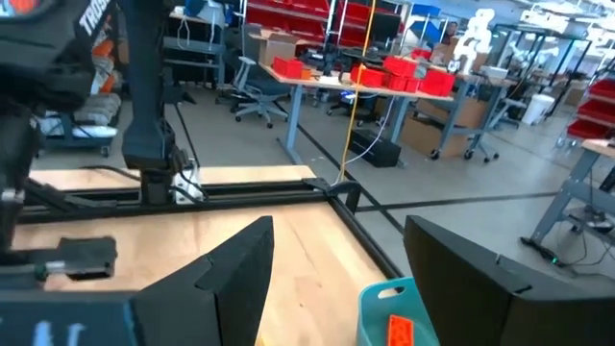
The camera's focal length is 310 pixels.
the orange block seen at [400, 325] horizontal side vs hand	right
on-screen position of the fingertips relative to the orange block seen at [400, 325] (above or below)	above
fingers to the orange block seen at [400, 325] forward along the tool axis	22 cm
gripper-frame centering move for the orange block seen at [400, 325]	11 cm to the right, then 28 cm down
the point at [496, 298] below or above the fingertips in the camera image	below
